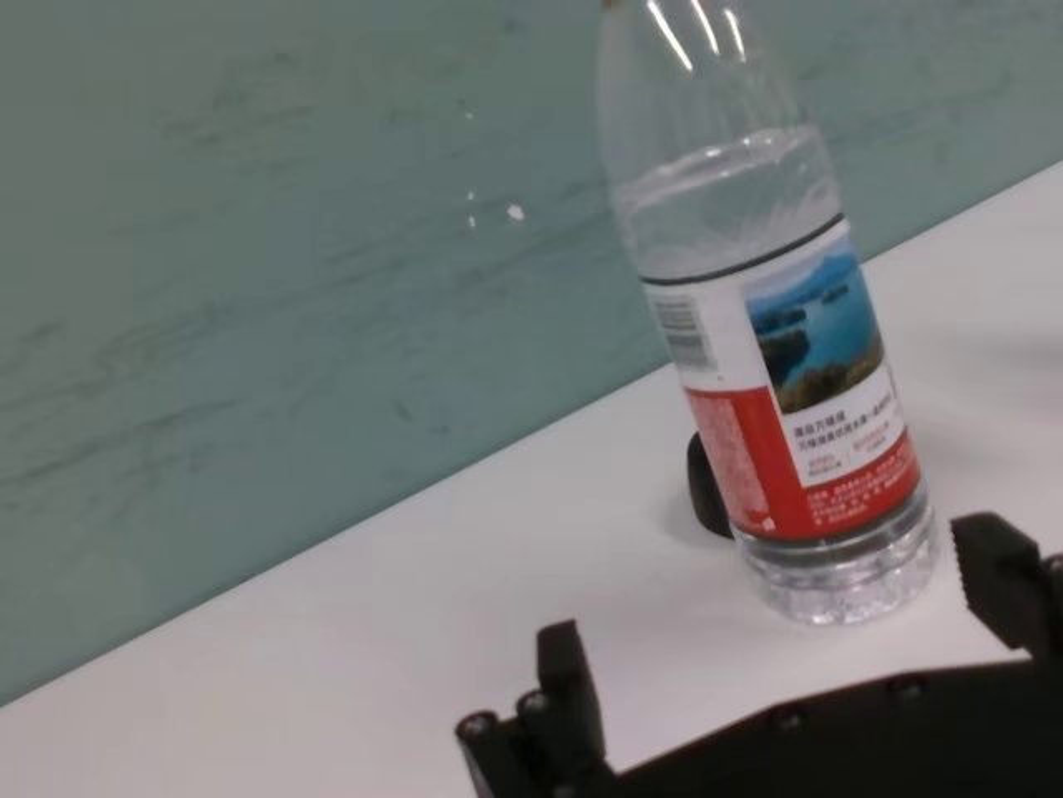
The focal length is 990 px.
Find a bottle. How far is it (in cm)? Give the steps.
Position in the image: (733, 225)
Edges: (665, 333), (859, 269)
Size in the image = √((859 - 665)² + (333 - 269)²) = 204 px
Real size ≈ 5.8 cm
Distance from the camera = focal length · real size / size in the image = 990 · 5.8 / 204 = 28.1 cm
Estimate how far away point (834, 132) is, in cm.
63.5
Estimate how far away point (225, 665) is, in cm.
45.9
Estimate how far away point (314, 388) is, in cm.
54.0
